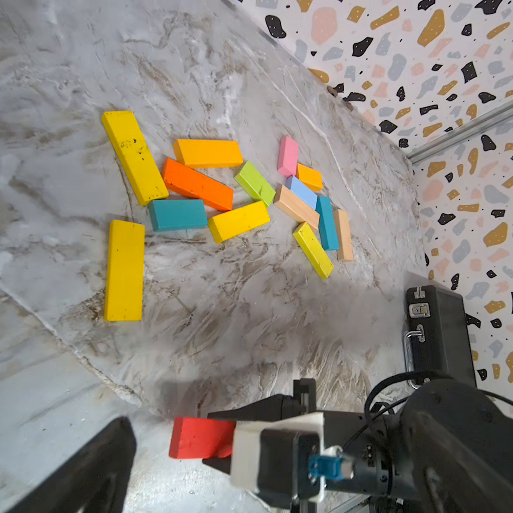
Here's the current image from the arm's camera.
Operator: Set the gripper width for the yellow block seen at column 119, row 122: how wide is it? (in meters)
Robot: 0.031
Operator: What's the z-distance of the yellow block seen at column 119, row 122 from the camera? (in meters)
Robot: 0.295
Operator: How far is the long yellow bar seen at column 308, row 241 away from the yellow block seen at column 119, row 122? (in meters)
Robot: 0.283
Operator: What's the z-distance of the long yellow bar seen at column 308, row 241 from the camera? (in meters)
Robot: 0.451
